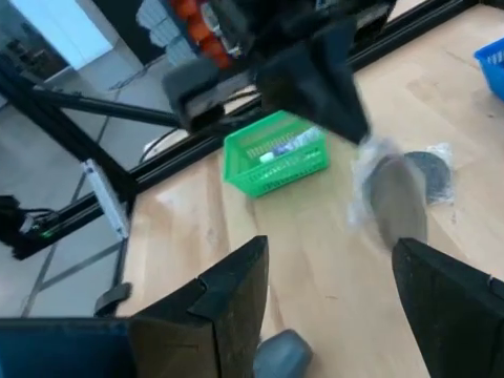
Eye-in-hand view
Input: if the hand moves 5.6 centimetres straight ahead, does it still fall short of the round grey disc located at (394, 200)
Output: Yes
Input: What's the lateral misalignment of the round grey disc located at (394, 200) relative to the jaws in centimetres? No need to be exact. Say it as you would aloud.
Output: Right: five centimetres
